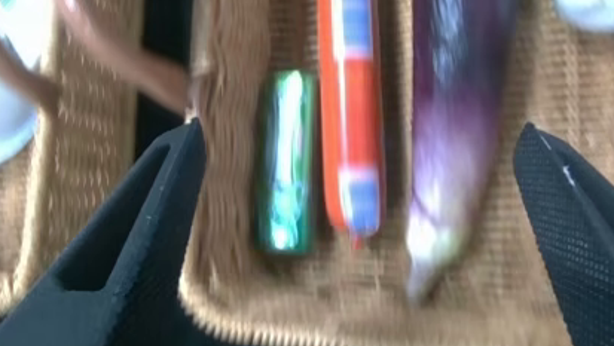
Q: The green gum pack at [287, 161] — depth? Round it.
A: approx. 23 cm
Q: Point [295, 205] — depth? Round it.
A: approx. 22 cm
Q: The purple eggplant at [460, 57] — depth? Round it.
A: approx. 19 cm
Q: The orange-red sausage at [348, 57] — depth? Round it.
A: approx. 22 cm
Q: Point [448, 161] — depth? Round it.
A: approx. 19 cm
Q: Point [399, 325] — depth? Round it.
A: approx. 18 cm
